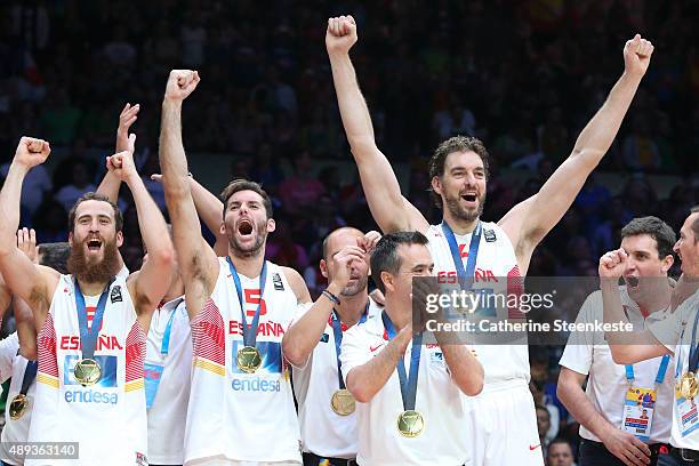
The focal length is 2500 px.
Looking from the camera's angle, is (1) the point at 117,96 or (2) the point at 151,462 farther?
(1) the point at 117,96

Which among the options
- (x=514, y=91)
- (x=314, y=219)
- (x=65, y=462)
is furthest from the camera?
(x=514, y=91)

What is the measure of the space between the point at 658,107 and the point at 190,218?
65.2ft

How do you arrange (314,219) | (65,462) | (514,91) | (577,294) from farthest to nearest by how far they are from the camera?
(514,91)
(314,219)
(577,294)
(65,462)

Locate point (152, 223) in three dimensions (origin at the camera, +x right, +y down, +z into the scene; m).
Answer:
(-1.09, -0.05, 13.82)

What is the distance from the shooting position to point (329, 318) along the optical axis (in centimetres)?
1472

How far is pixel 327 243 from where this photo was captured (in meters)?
15.7

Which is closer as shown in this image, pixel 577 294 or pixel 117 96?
pixel 577 294

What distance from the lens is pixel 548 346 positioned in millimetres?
23859

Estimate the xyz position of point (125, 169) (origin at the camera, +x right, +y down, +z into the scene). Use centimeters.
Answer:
(-127, -36, 1420)

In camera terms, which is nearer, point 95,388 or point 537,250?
point 95,388

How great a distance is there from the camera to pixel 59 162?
1013 inches

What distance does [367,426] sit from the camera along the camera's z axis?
13.0m

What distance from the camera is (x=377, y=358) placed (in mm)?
12445

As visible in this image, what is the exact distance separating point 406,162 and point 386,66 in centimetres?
243

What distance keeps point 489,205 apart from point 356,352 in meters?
14.9

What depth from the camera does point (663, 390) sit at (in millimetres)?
15023

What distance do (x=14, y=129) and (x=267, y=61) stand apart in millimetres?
5012

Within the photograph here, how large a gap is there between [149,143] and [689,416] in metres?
13.9

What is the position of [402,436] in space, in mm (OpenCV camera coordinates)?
(270, 1037, 12719)

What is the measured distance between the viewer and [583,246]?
2728 cm

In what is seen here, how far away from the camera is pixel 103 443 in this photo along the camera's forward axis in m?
13.4

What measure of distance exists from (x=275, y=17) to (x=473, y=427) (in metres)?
18.8
